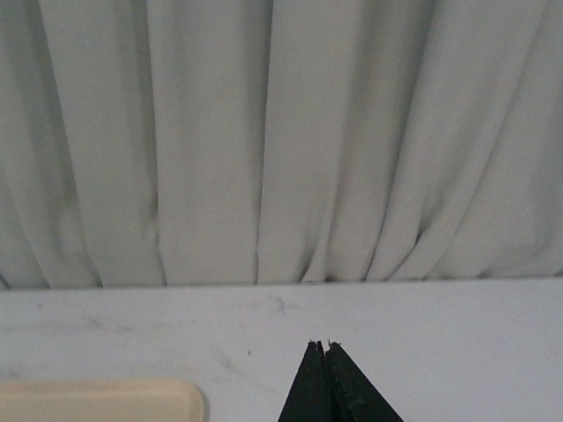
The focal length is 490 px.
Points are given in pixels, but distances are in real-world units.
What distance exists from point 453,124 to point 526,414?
0.252 meters

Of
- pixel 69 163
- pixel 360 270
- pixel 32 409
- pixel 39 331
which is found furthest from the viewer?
pixel 360 270

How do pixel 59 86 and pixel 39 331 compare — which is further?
pixel 39 331

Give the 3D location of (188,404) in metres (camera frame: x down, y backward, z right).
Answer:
(0.161, -0.394, -0.078)

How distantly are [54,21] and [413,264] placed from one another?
41.1 cm

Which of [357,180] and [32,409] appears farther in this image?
[357,180]

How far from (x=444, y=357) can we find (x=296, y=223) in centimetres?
18.9

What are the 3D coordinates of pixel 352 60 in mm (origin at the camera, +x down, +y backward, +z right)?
(-118, -394, 56)

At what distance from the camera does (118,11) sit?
366 mm

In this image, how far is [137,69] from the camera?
392mm

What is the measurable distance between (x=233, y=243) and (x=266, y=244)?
0.112ft

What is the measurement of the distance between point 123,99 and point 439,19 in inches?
10.10

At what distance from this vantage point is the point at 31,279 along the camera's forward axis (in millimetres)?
519

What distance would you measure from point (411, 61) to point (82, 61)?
0.267 metres

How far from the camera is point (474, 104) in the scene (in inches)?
16.74

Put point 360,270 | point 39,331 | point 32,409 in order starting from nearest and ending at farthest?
point 32,409 → point 39,331 → point 360,270

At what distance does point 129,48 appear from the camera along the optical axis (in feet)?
1.251

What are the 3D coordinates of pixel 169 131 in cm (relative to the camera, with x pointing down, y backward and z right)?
(-6.6, -41.2, -9.4)

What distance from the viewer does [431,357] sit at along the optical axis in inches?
17.89

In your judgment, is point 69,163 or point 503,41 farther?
point 69,163

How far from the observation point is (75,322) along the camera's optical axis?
48.6 cm

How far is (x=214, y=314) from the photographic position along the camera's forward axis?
0.503 m

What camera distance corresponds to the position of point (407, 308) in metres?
0.519
